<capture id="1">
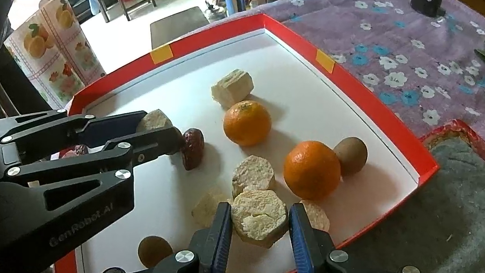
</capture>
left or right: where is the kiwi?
Left.

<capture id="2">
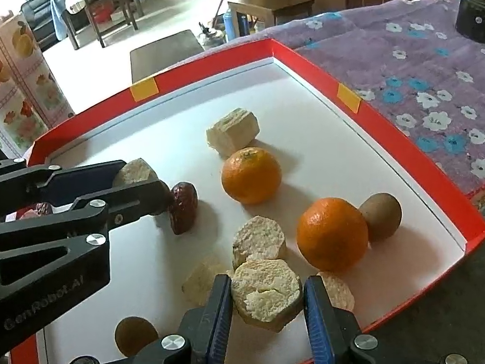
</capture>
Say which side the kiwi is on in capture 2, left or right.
Left.

